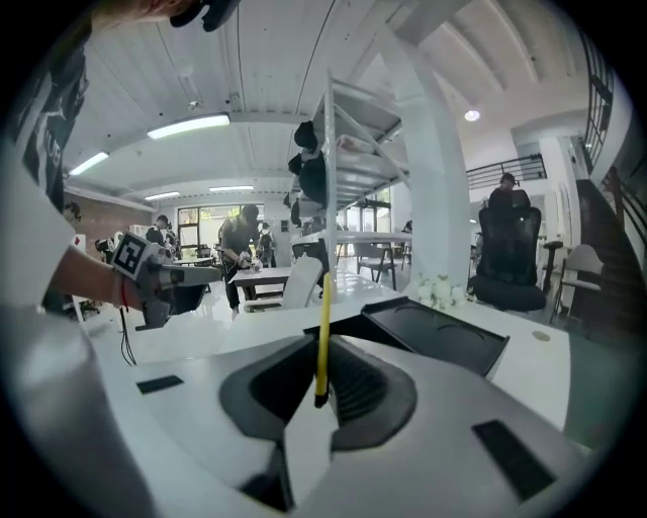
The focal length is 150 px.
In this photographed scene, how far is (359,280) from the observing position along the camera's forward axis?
146.9 cm

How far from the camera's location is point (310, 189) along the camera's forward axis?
0.637 m

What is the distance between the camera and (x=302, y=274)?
0.821 meters

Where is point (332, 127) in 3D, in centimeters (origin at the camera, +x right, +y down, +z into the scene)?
(2.8, -60.4, 56.7)

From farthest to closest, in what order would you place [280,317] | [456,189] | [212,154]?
1. [212,154]
2. [456,189]
3. [280,317]

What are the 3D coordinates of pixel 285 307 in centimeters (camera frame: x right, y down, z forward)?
(-24.3, 28.4, 88.0)

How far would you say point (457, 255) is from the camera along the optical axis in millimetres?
571

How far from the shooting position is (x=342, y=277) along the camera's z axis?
63.21 inches

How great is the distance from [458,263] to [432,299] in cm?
32.3

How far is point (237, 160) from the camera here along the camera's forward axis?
2603 millimetres

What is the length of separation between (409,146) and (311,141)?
580 millimetres

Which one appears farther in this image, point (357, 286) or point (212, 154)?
point (212, 154)

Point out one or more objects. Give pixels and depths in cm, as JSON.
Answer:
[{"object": "knife", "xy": [325, 325], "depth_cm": 10.9}, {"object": "box", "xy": [434, 329], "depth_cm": 22.3}]

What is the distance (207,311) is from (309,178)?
2480 millimetres

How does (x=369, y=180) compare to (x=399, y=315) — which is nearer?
(x=399, y=315)

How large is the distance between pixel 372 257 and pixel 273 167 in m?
3.161

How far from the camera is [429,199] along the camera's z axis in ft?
1.990

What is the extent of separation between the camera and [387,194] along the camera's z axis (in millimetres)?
4582
